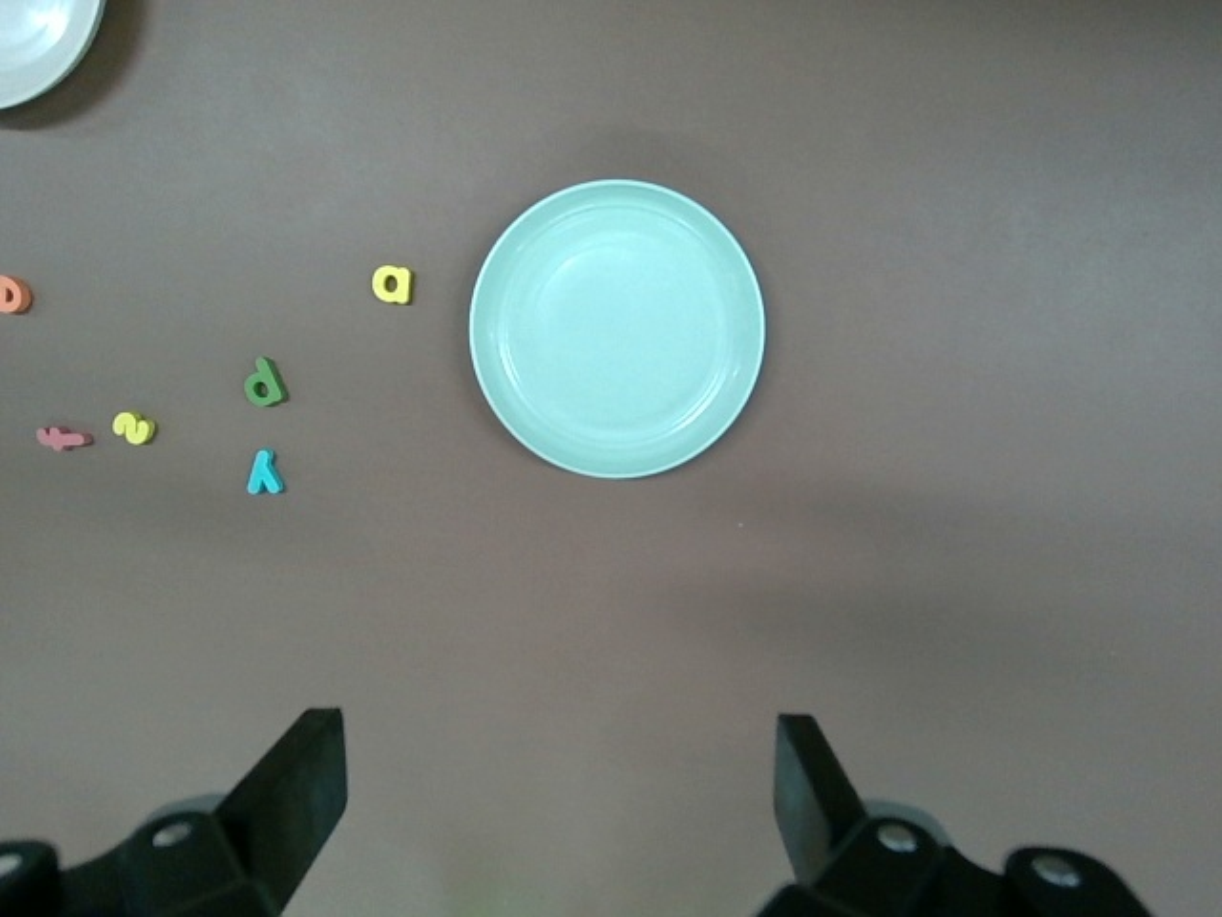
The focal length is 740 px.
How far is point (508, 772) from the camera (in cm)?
60.4
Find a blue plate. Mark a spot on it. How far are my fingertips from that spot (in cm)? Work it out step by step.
Where the fingertips would meet: pixel (567, 730), depth ≈ 16.4 cm
Blue plate: pixel (617, 306), depth ≈ 50.9 cm
Ahead = object depth − fingertip depth = 50.9 − 16.4 = 34.5 cm
Right of the fingertips ≈ 1.2 cm
Down from the fingertips ≈ -16.6 cm
Total distance = √(ahead² + right² + down²) = √(34.5² + 1.2² + (-16.6)²) = 38.3 cm
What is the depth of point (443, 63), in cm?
48.4
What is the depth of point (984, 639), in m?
0.573
